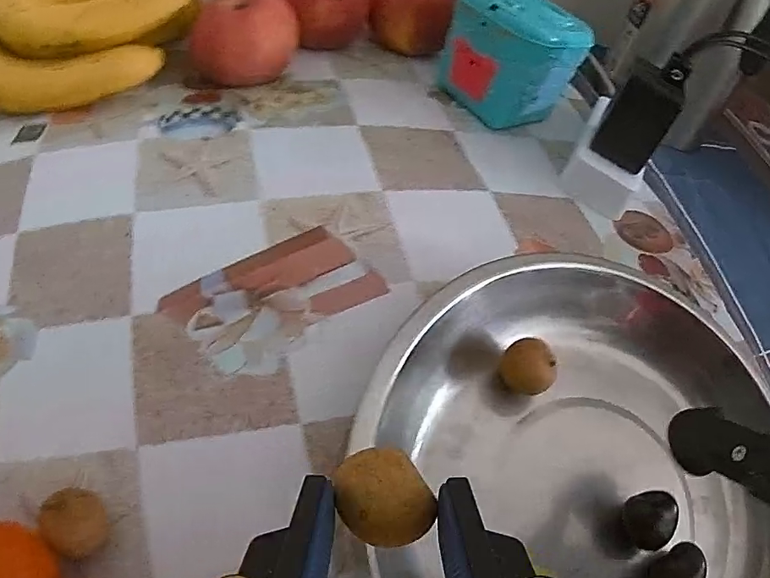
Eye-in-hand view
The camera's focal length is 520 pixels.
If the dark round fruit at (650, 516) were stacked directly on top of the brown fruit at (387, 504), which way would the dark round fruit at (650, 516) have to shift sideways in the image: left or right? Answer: left
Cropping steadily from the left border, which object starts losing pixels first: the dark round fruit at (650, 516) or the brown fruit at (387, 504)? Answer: the brown fruit
